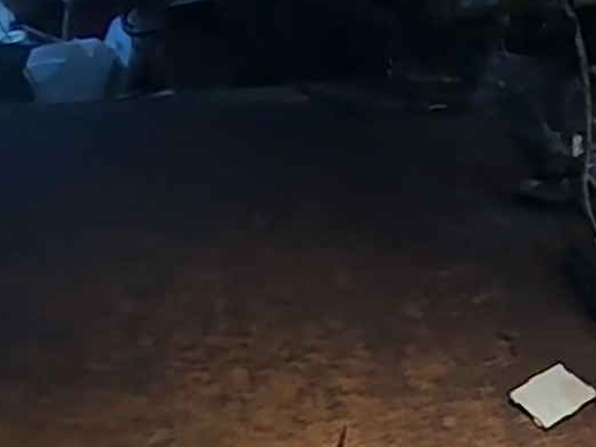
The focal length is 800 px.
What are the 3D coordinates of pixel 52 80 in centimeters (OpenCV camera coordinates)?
(-54.7, -32.1, 188.5)

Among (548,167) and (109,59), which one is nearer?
(548,167)

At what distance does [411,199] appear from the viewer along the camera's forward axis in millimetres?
536

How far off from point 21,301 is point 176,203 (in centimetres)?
11.7

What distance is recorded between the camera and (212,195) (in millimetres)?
526

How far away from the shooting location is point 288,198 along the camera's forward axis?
528 mm

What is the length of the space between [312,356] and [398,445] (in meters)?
0.07

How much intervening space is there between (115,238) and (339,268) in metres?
0.13

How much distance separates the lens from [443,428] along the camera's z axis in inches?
14.81

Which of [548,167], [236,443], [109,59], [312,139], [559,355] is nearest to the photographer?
[236,443]

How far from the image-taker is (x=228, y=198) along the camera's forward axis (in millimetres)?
523

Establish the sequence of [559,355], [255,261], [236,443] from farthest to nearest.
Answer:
[255,261]
[559,355]
[236,443]

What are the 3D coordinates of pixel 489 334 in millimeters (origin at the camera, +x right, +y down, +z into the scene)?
(105, 61, 427)

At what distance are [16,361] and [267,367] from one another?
12.2cm

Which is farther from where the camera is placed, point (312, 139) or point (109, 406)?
point (312, 139)

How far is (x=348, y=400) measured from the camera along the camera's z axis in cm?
39.0

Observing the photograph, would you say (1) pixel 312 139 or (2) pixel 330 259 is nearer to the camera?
(2) pixel 330 259

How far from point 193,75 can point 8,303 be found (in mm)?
1707

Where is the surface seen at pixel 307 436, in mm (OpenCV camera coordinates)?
(5, 100, 373)

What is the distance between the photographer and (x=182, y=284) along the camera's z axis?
0.46m

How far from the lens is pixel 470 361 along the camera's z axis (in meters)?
0.41

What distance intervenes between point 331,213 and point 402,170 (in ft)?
0.25

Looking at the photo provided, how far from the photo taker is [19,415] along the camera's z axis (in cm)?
38.0
